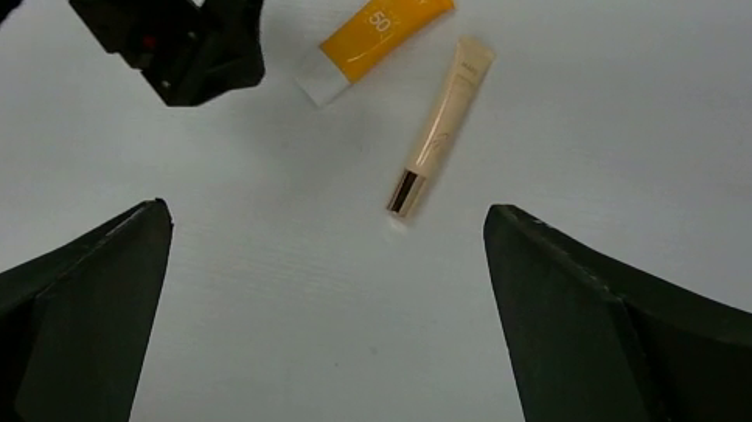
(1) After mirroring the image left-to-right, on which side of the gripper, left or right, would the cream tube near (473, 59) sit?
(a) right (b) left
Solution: (b) left
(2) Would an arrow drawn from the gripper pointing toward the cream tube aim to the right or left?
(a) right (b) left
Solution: (a) right
